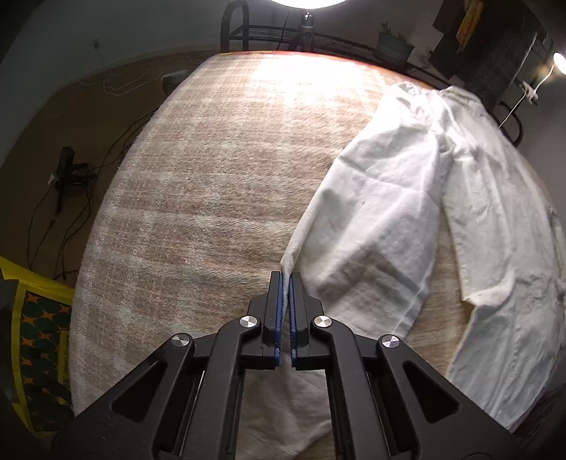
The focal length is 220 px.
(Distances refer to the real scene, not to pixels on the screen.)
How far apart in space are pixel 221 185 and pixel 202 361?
127mm

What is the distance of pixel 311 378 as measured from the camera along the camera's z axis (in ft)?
0.336

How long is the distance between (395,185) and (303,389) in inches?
6.28

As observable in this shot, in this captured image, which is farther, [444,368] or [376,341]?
[444,368]

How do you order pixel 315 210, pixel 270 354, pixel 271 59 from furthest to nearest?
pixel 271 59, pixel 315 210, pixel 270 354

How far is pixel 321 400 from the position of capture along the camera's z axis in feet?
0.315

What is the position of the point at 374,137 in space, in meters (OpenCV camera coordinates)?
(0.083, -0.081, 0.176)

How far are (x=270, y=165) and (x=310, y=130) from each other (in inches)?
2.41

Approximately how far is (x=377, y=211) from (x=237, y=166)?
115mm

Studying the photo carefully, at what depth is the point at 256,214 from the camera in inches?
5.99

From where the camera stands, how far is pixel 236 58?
28.9 centimetres

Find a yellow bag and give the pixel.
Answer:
(32,337)

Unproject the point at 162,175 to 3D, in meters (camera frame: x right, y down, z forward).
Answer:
(-0.104, -0.045, 0.165)

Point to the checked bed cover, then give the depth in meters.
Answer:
[212, 176], 0.166 meters

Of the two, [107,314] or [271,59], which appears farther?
[271,59]

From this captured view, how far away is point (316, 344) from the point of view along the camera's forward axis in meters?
0.074

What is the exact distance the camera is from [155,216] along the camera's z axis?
0.484 ft

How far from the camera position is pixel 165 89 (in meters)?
0.700

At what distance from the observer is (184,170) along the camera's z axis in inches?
6.62
